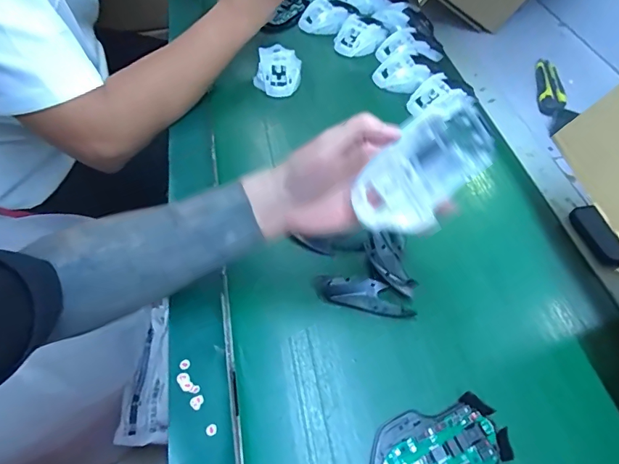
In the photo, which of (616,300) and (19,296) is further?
(616,300)

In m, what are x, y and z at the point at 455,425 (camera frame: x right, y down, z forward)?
(0.121, 0.160, 0.333)

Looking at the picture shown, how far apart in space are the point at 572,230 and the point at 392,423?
334 millimetres

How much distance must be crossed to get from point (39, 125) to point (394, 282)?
427mm

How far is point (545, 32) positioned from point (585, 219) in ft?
1.64

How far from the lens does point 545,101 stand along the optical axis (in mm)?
616

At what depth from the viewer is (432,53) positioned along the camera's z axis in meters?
0.66

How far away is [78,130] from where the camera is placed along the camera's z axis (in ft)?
1.62

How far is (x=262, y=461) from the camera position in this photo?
327 mm

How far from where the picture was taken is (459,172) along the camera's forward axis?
0.32 meters

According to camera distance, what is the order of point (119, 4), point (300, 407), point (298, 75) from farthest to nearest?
point (119, 4)
point (298, 75)
point (300, 407)

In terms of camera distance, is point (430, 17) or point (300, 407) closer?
point (300, 407)

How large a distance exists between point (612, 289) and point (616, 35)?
0.58m

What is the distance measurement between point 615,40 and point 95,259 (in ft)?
3.06

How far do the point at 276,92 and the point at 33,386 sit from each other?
486 mm

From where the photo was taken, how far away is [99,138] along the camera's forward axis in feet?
1.66

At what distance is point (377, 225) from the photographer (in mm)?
335

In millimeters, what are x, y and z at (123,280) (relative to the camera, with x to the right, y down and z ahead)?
(-150, 40, 342)

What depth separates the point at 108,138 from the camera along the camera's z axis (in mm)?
510

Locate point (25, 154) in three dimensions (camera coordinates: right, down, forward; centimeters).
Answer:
(-46.2, -12.6, 69.8)

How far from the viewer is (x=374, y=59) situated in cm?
68.0

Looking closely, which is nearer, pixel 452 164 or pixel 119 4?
pixel 452 164

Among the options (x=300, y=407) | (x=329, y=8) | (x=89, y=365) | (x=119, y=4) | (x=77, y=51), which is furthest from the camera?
(x=119, y=4)
